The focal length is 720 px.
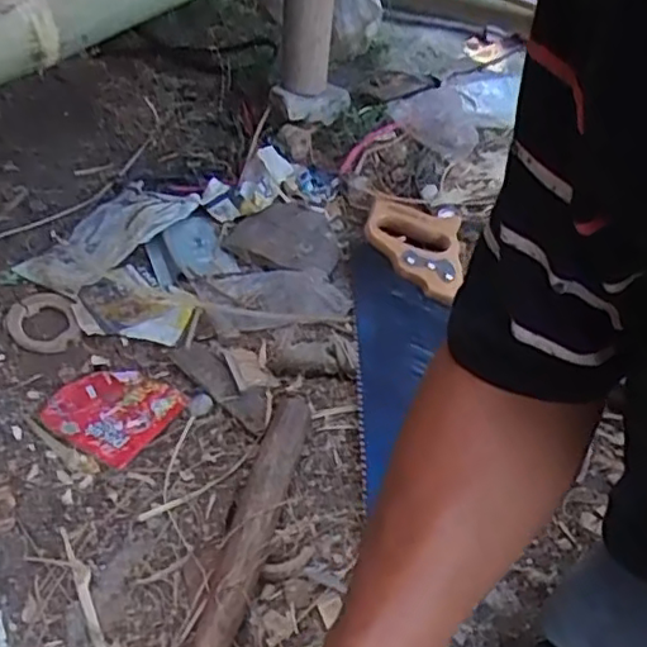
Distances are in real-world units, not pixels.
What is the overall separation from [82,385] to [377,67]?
0.803 m

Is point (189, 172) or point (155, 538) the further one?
point (189, 172)

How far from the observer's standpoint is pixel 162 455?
2.105 ft

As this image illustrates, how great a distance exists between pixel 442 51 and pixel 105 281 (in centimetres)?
85.4

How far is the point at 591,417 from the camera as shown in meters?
0.363

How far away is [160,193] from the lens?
88.2 cm

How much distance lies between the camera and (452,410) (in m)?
0.348

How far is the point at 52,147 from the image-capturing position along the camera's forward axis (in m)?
0.953

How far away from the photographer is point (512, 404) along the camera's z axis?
0.344 metres

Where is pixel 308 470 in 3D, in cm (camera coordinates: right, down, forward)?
(-1.3, 12.9, 63.5)

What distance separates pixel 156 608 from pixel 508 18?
135.1cm

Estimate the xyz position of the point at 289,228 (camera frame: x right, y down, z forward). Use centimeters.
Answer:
(-4.2, -11.7, 88.7)

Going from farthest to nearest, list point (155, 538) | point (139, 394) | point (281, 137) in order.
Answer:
1. point (281, 137)
2. point (139, 394)
3. point (155, 538)

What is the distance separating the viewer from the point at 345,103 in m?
1.085

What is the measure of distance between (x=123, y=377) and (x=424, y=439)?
1.369 ft

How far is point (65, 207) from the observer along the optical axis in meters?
0.872

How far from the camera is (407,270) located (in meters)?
0.833

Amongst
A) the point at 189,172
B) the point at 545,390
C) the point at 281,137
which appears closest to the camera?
the point at 545,390

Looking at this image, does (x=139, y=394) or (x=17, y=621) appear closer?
(x=17, y=621)

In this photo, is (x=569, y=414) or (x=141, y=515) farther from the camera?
(x=141, y=515)

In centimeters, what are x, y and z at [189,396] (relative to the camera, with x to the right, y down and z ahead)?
(-12.8, 7.0, 69.0)

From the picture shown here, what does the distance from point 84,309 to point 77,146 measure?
315 millimetres

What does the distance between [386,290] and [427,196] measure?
231 millimetres
